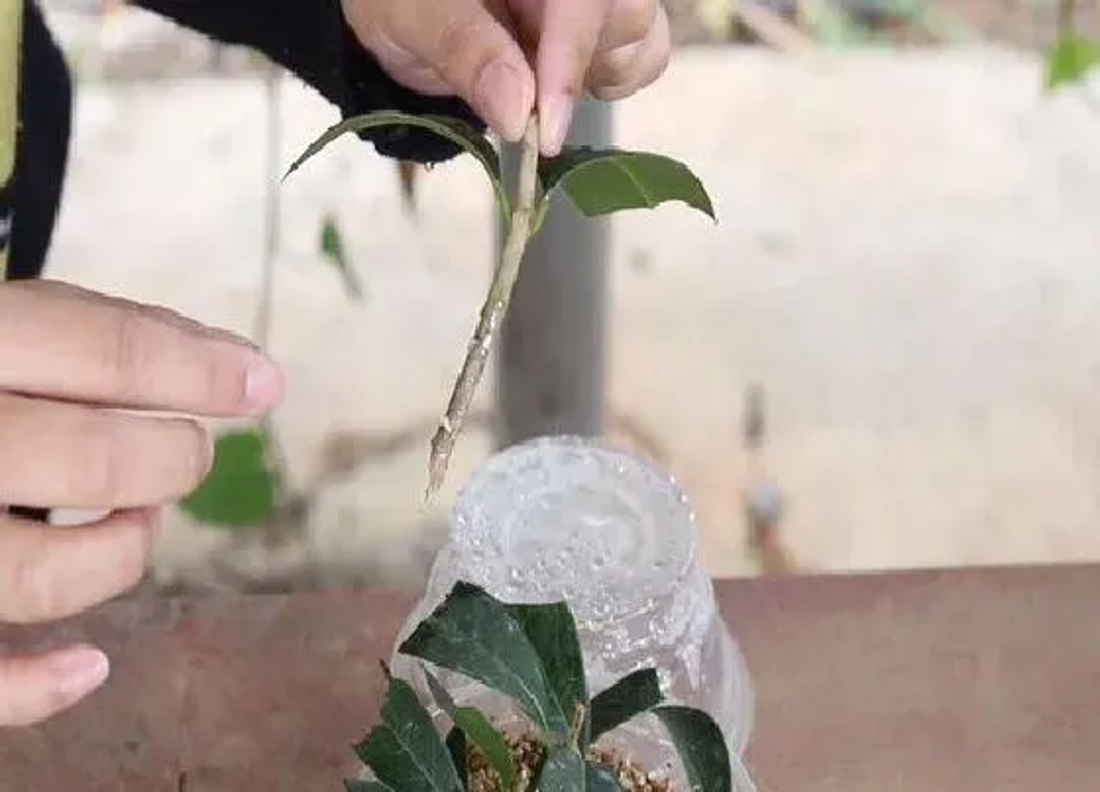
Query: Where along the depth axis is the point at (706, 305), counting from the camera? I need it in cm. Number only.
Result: 147.7
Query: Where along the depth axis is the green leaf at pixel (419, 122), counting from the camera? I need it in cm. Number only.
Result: 63.0
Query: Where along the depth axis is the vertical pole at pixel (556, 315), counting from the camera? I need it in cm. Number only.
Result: 110.3
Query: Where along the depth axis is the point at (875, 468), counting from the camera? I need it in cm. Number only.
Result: 137.0
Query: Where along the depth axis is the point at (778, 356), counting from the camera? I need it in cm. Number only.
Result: 144.1
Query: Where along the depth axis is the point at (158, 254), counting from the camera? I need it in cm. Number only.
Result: 150.0
